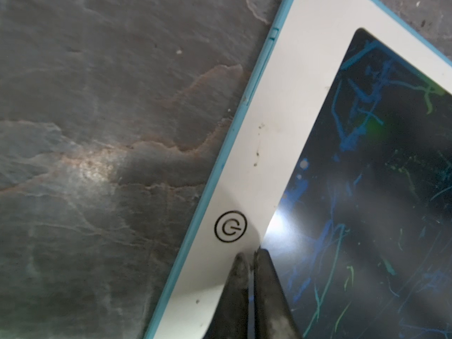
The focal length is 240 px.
width (the round button)	0.013 m
